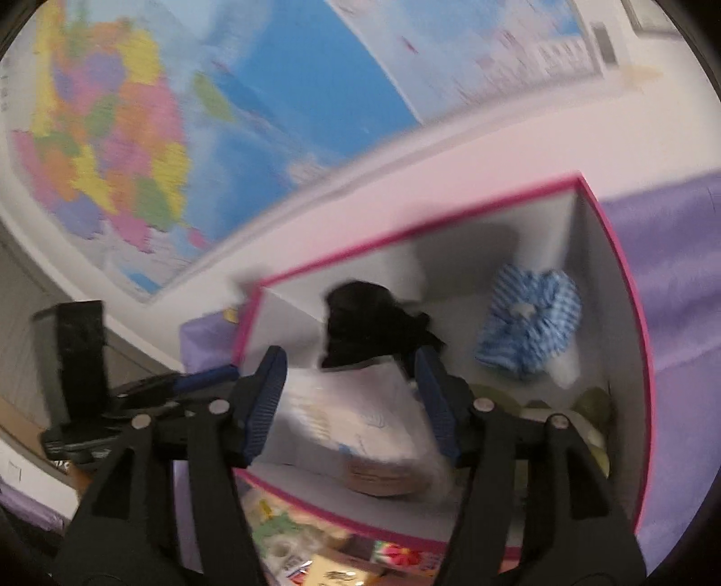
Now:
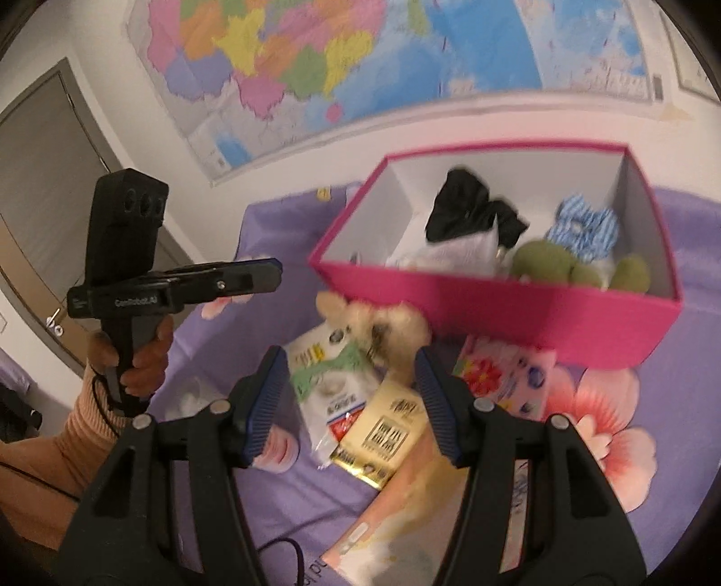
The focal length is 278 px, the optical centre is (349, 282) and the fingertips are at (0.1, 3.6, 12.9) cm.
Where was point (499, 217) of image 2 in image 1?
[407, 332]
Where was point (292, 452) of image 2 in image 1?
out of view
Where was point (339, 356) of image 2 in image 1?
[280, 517]
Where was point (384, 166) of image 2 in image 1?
[261, 293]
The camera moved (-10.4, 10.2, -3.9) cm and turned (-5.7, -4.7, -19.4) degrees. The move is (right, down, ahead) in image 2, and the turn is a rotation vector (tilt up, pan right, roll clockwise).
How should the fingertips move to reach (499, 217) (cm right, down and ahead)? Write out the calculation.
Match in image 1: (407, 332)
Lens distortion: too large to triangulate
Estimated depth ≈ 23.7 cm
Right of the camera ≈ 14.6 cm
Down from the camera ≈ -6.4 cm
Offset = (right, down, depth) - fingertips = (14.6, -6.4, 23.7) - (0.1, 3.6, 12.9) = (14.5, -10.0, 10.8) cm
Between the fingers? no
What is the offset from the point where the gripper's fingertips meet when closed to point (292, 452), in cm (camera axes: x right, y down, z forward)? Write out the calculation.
Match in image 1: out of view, so can't triangulate
Estimated depth ≈ 20.5 cm
Right of the camera ≈ -5.0 cm
Down from the camera ≈ 14.7 cm
Offset = (right, down, depth) - fingertips = (-5.0, 14.7, 20.5) - (0.1, 3.6, 12.9) = (-5.1, 11.1, 7.6) cm
Between the fingers? no
